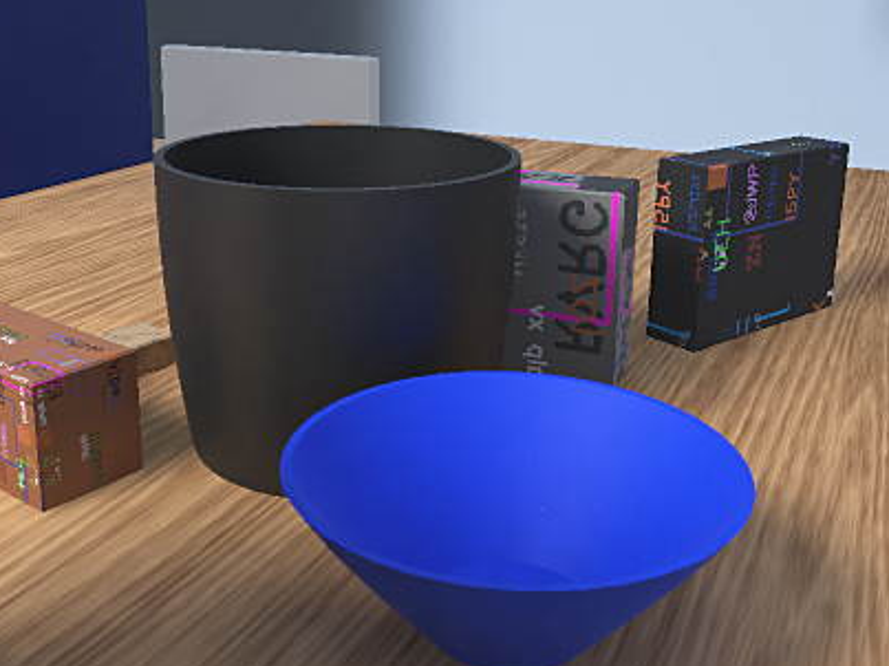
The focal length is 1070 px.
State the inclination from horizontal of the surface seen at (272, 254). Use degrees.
88
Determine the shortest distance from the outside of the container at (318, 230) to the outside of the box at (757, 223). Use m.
0.087
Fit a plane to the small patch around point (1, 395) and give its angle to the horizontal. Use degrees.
90
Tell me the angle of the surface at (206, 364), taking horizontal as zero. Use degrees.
84
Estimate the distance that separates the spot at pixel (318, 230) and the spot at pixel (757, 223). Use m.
0.204
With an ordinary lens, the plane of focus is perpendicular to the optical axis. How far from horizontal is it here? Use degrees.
70
